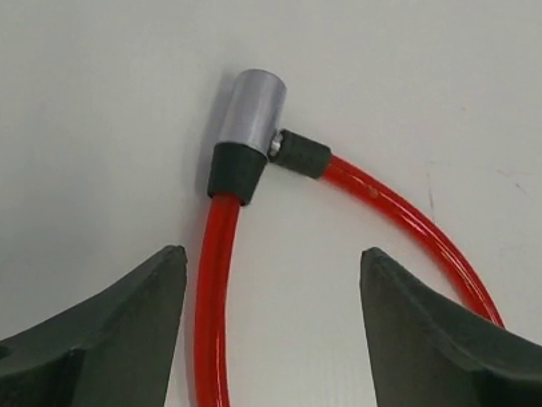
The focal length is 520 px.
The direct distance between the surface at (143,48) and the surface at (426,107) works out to 16 centimetres.
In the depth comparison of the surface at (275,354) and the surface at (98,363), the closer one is the surface at (98,363).
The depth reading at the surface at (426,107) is 30 centimetres.
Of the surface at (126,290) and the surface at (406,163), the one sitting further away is the surface at (406,163).
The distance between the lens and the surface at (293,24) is 27 centimetres.
